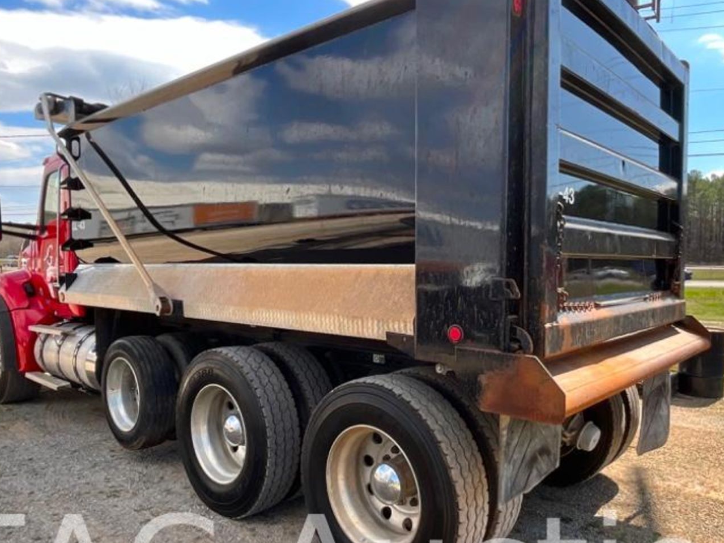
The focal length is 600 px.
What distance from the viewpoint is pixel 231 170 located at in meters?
4.05

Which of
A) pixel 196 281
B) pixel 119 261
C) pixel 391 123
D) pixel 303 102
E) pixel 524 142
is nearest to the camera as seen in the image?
pixel 524 142

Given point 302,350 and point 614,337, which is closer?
point 614,337

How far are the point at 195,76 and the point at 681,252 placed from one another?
11.9 ft

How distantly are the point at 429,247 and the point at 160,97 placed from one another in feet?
9.46

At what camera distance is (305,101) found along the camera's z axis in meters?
3.46

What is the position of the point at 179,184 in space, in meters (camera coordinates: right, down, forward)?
(-1.30, -0.62, 4.54)

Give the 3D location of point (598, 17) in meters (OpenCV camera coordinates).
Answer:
(1.21, -1.31, 3.01)

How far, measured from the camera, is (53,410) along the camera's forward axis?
6734 mm

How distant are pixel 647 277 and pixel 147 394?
367 centimetres

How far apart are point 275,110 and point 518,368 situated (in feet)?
7.29

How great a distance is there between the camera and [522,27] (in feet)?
7.76

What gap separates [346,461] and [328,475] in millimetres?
119

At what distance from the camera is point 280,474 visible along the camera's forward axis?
3.53 metres

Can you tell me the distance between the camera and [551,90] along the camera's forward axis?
7.77 feet

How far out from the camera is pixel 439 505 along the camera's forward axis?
248cm

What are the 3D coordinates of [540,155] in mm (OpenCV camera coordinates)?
(713, -460, 2343)

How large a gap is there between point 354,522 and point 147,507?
168cm

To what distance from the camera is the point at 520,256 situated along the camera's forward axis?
7.75ft

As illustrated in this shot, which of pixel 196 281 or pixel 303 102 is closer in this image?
pixel 303 102

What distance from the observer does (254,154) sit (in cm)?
385

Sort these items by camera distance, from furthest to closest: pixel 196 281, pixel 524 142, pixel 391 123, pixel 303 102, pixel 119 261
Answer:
pixel 119 261
pixel 196 281
pixel 303 102
pixel 391 123
pixel 524 142

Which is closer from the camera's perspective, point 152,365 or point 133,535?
point 133,535
